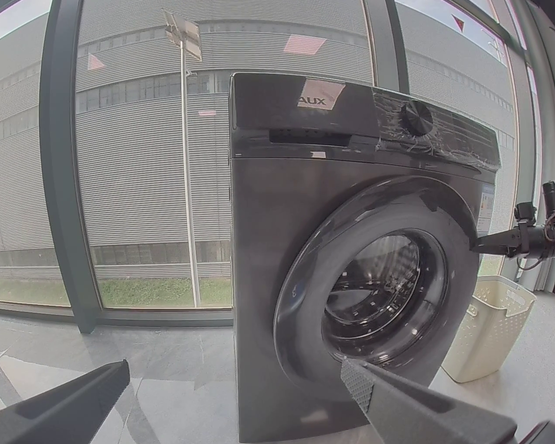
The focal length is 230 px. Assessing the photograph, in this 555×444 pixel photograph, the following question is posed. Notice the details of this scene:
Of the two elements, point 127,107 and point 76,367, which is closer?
point 76,367

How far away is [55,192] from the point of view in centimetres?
63.2

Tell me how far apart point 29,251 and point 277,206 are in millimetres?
1364

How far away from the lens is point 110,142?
0.788 metres

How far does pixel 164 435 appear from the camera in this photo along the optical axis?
41.6 cm

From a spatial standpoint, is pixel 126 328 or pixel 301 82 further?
pixel 126 328

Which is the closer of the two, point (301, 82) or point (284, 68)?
point (301, 82)

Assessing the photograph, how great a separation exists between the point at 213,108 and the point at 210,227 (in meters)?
0.503

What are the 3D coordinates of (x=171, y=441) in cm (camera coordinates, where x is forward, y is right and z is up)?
(40.4, -26.3, -60.9)

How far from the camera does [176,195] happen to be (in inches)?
35.34

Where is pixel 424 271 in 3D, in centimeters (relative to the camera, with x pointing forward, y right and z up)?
(47.7, 33.9, -10.2)

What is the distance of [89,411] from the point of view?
0.045 meters

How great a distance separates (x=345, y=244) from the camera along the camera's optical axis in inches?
14.26

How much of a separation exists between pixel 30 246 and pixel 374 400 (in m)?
1.475

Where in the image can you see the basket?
[488,337]

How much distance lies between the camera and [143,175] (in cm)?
85.0

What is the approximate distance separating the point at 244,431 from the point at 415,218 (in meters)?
0.611

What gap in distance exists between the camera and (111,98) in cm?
75.2
